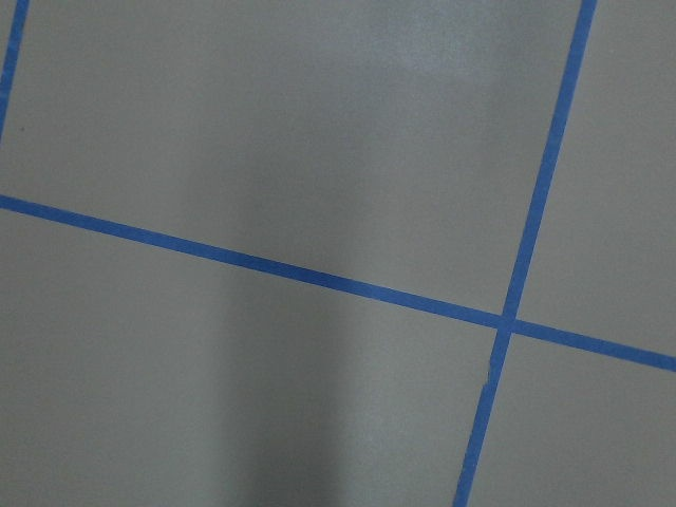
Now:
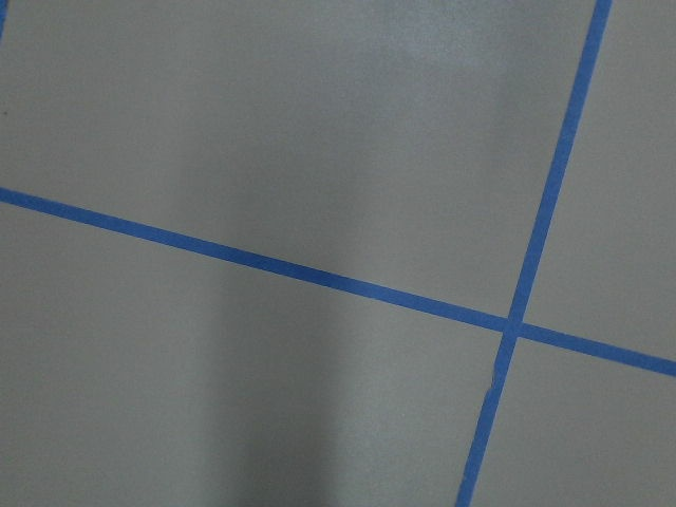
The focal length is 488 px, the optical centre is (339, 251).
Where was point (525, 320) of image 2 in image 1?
[518, 317]
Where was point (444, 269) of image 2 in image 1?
[440, 269]
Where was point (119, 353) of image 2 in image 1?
[133, 354]
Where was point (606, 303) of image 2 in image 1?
[596, 299]
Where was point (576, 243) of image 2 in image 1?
[565, 242]
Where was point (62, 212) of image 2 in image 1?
[77, 222]
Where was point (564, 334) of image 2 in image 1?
[556, 329]
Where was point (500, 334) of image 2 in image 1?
[494, 330]
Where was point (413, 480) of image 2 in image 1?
[415, 471]
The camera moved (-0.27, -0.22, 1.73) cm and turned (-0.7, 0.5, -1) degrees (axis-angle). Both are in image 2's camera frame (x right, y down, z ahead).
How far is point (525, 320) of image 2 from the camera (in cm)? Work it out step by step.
Match in image 1: (518, 317)
Lens distortion: small
With the camera's turn undone = (518, 317) rotated by (0.7, -0.5, 1) degrees = (512, 314)
Parallax in x = 512 - 525 = -13 px
Pixels from centre = 512 - 339 = 173 px
Depth = (focal length * move right - pixels from centre * move ahead) / parallax = (488 * (-0.27) - 173 * 1.73) / (-13) = (-131.76 - 299.29) / (-13) = -431.05 / (-13) = 33.2 cm
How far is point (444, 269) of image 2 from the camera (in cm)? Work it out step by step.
Match in image 1: (440, 269)
Lens distortion: small
With the camera's turn undone = (440, 269) rotated by (0.7, -0.5, 1) degrees = (435, 265)
Parallax in x = 435 - 444 = -9 px, too small to triangulate
Depth ~ 33.0 cm
